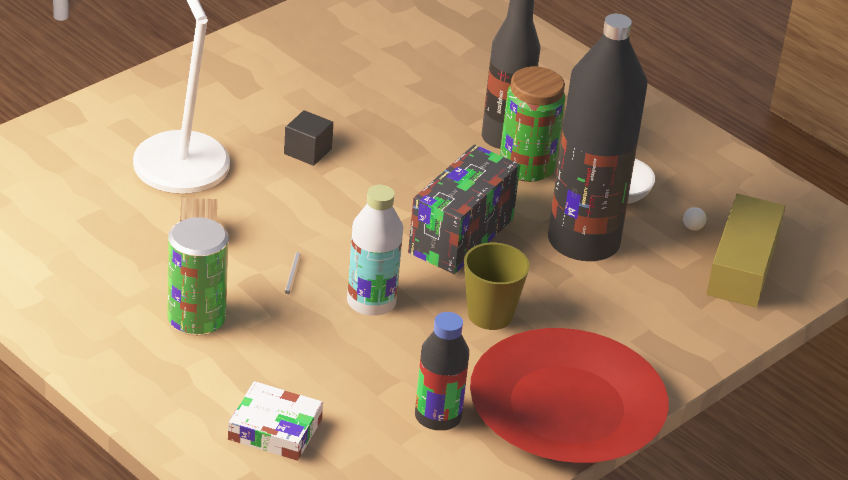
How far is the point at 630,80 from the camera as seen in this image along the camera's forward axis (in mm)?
2610

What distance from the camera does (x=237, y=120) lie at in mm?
2919

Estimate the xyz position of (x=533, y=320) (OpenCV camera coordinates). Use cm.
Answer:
(12.6, 9.2, 265.9)

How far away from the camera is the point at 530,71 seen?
2.82 m

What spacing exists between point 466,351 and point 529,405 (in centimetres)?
12.6

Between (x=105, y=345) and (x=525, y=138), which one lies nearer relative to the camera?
(x=105, y=345)

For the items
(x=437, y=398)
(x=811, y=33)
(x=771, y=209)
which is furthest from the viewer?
(x=811, y=33)

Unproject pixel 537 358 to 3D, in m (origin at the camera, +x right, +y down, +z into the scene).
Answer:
(0.127, 0.133, 2.594)

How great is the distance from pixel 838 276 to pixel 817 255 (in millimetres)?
43

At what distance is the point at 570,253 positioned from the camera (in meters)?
2.75

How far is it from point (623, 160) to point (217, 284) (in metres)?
0.49

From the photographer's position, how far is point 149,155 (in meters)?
2.82

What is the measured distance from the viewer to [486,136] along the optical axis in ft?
9.58

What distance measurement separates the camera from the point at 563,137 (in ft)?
8.81

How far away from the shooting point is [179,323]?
8.470 ft

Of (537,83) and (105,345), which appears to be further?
(537,83)

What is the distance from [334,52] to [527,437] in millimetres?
765

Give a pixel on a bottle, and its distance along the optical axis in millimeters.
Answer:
[375,254], 2587 millimeters
